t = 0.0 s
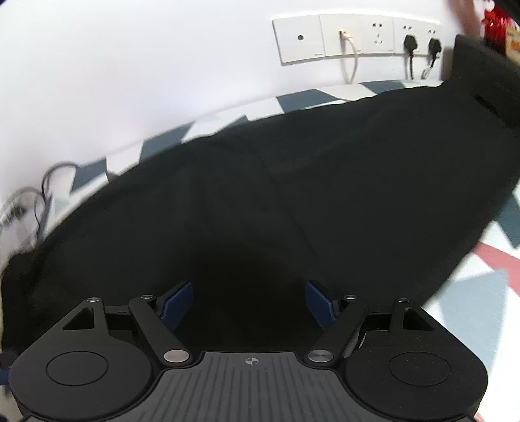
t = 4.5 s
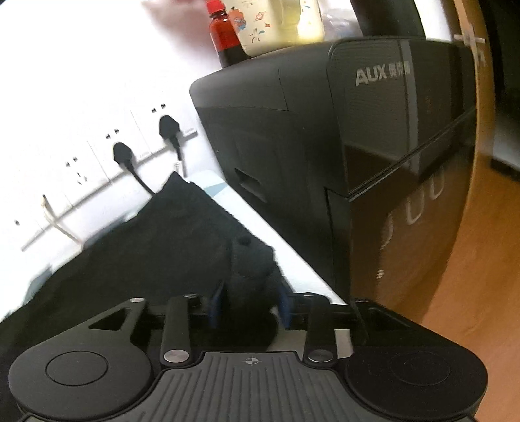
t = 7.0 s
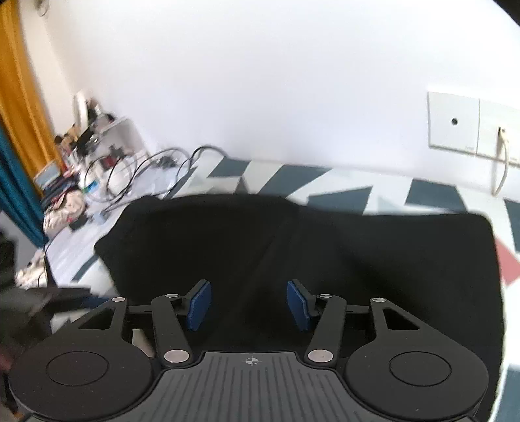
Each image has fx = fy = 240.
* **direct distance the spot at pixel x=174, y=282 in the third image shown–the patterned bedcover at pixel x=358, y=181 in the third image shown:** 346 mm.
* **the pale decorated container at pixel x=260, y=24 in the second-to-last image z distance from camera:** 182 mm.
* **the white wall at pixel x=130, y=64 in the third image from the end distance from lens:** 321 mm.
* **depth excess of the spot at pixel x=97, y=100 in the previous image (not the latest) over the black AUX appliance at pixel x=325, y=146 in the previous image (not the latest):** 137 mm.
